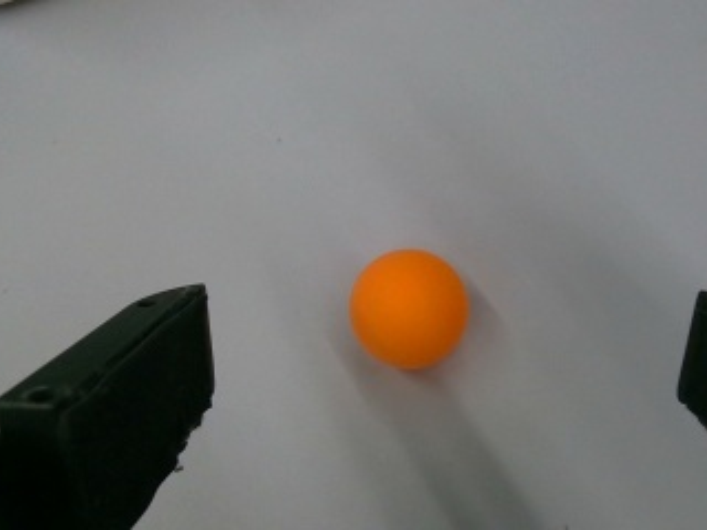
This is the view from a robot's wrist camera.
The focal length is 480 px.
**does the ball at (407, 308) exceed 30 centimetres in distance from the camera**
no

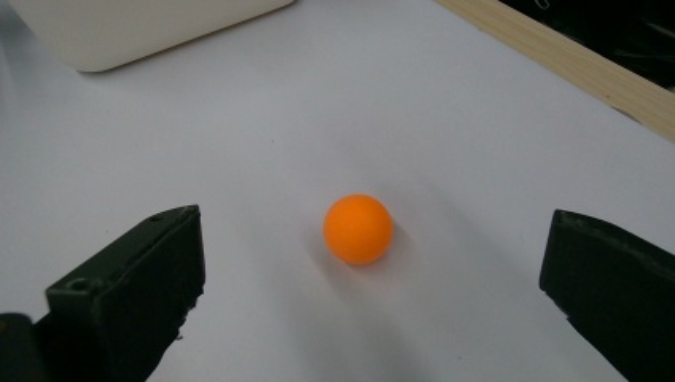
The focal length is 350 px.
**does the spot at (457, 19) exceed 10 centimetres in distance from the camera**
yes

